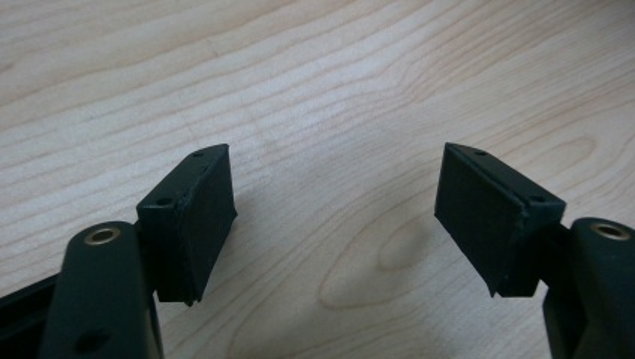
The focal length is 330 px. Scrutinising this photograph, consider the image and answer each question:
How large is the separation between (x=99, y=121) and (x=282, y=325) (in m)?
0.095

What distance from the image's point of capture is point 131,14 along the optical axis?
13.6 centimetres

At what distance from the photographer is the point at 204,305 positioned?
3.72 inches

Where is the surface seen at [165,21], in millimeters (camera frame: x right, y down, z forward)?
(-64, -67, 136)

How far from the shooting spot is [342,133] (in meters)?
0.122

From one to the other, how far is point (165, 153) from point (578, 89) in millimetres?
173

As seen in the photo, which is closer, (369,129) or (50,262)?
(50,262)

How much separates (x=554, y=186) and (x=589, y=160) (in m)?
0.021

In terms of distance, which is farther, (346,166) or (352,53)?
(352,53)

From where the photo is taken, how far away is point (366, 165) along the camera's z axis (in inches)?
4.62

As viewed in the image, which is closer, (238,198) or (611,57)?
(238,198)

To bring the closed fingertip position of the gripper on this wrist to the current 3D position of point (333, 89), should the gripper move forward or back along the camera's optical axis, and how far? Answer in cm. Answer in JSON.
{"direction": "forward", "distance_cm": 2.2}

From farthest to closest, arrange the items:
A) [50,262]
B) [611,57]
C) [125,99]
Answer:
[611,57] > [125,99] > [50,262]

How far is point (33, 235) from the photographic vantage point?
0.321 feet

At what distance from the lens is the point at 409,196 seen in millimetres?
114

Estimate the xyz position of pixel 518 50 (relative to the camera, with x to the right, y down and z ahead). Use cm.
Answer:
(9.2, -6.0, 14.8)

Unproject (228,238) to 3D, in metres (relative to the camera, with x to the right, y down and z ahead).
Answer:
(-0.028, 0.019, 0.103)

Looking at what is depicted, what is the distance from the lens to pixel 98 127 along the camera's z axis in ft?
0.374

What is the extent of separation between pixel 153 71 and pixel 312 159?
0.072 m

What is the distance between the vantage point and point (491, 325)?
0.326 ft

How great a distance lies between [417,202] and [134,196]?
0.095 m

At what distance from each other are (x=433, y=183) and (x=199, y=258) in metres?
0.083

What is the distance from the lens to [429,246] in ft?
0.353

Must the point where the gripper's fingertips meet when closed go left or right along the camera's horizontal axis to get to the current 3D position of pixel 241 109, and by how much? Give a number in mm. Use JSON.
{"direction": "left", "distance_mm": 33}

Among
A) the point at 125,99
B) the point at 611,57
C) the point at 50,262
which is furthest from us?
the point at 611,57

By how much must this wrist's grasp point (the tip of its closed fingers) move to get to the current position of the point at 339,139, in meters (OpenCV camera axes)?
(0.003, -0.010, 0.013)

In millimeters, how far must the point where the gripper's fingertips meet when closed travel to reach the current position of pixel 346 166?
11
